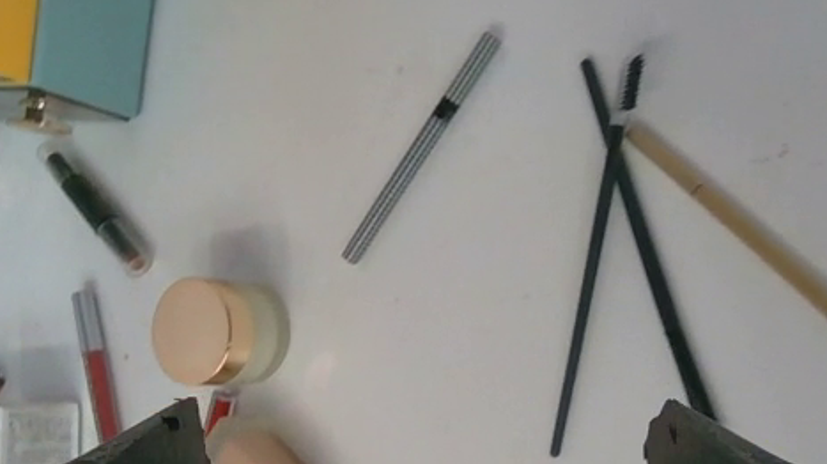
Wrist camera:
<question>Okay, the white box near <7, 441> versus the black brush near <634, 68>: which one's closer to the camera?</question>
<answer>the black brush</answer>
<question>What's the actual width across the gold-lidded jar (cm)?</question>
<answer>6.9 centimeters</answer>
